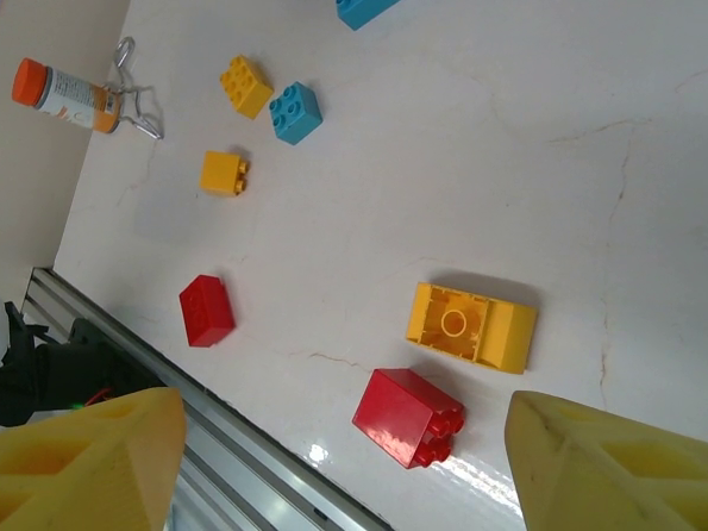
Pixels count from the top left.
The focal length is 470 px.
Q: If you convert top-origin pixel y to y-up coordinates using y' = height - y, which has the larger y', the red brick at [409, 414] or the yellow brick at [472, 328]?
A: the yellow brick
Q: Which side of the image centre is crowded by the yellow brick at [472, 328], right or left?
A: right
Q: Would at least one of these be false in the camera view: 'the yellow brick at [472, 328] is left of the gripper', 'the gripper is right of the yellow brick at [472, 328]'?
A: yes
